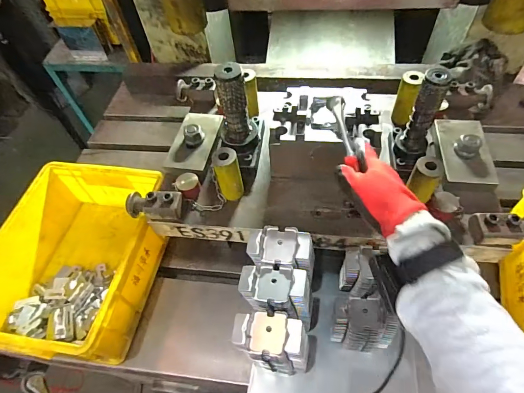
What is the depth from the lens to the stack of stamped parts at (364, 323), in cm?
52.8
